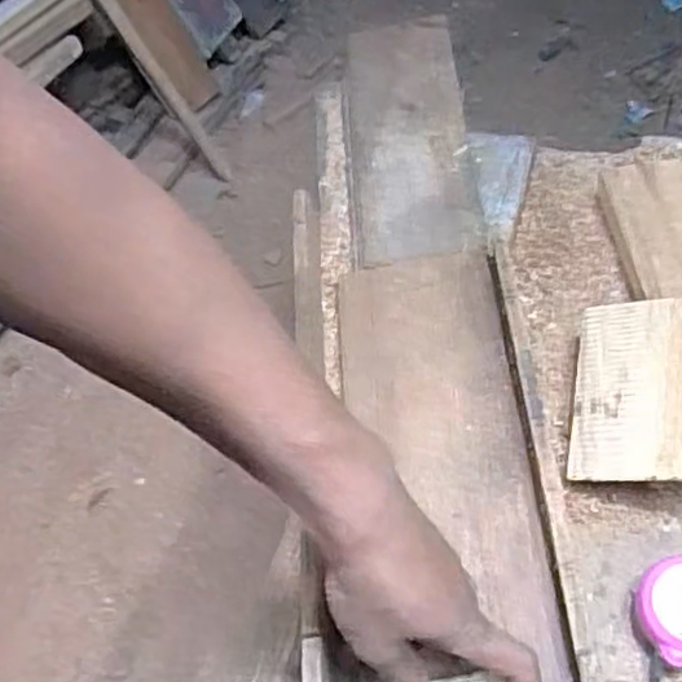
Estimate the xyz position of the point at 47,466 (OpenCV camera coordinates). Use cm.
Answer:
(-48.5, 21.0, 145.1)

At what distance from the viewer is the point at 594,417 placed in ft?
1.995

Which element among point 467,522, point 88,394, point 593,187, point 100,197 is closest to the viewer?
point 100,197

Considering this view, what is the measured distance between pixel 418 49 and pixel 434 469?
18.44 inches

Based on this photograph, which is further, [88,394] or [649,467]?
[88,394]

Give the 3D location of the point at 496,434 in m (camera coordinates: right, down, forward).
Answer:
(0.108, 0.065, 0.562)

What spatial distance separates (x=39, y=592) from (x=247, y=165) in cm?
96.1

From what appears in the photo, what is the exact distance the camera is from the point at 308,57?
1.941 metres

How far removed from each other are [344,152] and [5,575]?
0.922 m

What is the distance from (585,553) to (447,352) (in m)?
0.178

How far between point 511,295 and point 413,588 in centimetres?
26.0

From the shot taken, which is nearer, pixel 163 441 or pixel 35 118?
pixel 35 118

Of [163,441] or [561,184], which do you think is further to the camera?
[163,441]

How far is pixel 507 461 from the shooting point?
546 millimetres

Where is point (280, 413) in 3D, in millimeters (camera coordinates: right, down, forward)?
(-26, 32, 370)

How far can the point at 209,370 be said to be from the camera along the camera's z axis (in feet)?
1.166

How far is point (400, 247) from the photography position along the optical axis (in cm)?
68.4

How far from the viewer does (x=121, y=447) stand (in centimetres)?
144.3

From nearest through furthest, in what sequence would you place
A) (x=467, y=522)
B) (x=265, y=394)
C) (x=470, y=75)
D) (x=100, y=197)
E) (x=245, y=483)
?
1. (x=100, y=197)
2. (x=265, y=394)
3. (x=467, y=522)
4. (x=245, y=483)
5. (x=470, y=75)

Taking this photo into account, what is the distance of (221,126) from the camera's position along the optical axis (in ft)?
6.076

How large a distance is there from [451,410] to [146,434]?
95.4 centimetres

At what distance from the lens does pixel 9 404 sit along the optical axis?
1.541 metres

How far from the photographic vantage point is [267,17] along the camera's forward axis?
6.567 ft
